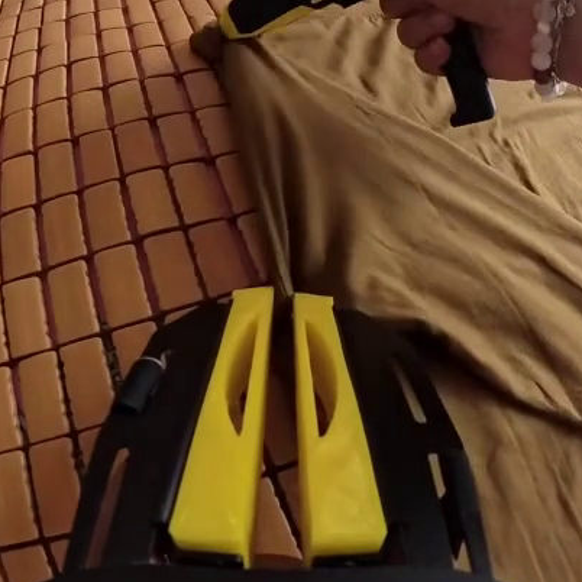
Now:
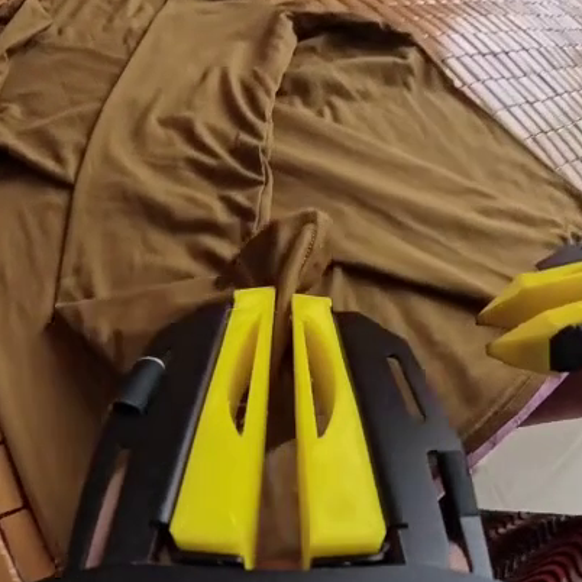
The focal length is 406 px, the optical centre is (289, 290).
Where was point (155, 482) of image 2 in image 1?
on the gripper
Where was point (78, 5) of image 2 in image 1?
[376, 43]
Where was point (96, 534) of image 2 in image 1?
on the gripper
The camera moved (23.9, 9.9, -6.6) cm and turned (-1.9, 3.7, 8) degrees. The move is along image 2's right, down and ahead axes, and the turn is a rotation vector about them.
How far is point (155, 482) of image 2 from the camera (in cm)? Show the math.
In image 1: it moves with the camera, so can't triangulate
Depth by eye: about 6.7 cm
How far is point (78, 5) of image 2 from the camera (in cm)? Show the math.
In image 1: (376, 43)
Lens distortion: too large to triangulate
Depth by eye: about 32.6 cm
